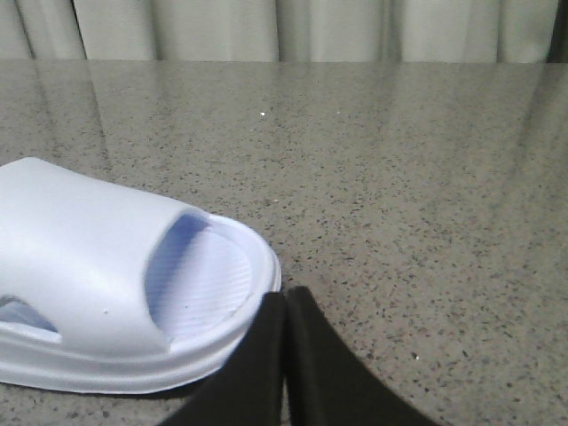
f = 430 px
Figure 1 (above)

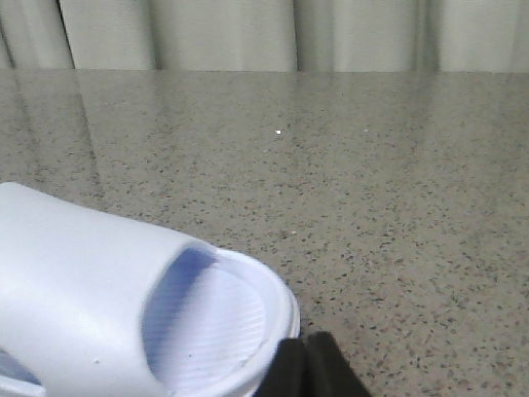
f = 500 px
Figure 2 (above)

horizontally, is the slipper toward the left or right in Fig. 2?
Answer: left
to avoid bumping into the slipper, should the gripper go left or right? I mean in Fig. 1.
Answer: right
